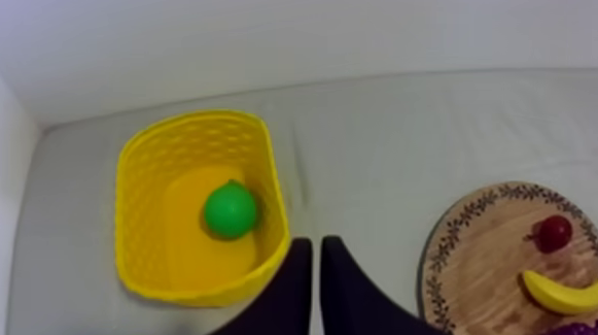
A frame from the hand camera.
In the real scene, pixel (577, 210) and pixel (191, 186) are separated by 59.9 cm, point to point.
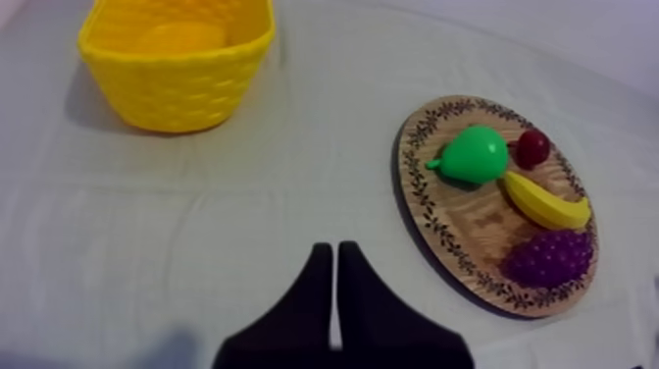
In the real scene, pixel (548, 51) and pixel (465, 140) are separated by 58.5 cm, point to point.
